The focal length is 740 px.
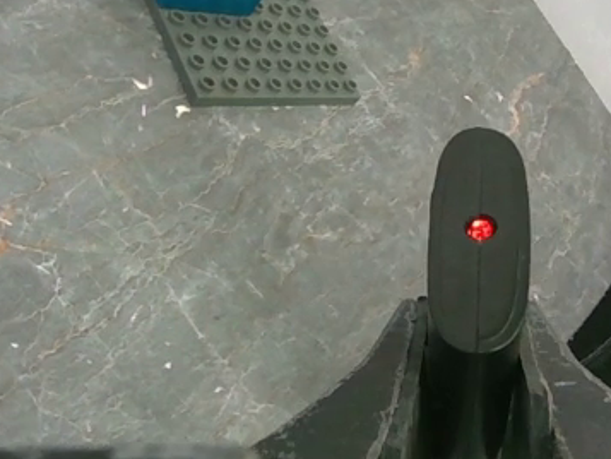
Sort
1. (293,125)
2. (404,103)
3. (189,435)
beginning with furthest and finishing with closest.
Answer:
(404,103)
(293,125)
(189,435)

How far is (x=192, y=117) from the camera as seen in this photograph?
449 millimetres

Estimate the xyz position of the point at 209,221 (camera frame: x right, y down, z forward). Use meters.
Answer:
(-0.048, -0.004, 0.419)

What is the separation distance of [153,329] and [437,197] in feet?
0.931

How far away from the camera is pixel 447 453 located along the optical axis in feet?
0.394

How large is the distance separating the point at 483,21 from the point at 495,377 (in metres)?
0.653

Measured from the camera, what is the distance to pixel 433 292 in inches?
4.00

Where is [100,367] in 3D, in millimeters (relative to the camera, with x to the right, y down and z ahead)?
(-86, 60, 351)

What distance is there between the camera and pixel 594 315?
198mm

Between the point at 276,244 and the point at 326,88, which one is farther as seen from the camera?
the point at 326,88

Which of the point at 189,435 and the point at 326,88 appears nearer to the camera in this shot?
the point at 189,435

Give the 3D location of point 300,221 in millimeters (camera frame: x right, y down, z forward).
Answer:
(-1, -5, 451)

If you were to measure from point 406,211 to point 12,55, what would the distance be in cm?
24.2

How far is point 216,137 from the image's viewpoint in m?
0.453

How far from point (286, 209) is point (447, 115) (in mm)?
202

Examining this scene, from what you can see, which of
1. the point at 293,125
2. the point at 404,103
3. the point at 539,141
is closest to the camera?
the point at 293,125

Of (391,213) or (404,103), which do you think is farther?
(404,103)

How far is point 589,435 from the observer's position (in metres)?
0.078

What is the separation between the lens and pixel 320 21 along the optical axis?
1.786 ft

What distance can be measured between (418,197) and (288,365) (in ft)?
0.575

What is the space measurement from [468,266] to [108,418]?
271mm

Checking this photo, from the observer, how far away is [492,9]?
0.726m

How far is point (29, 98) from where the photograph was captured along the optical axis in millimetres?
403
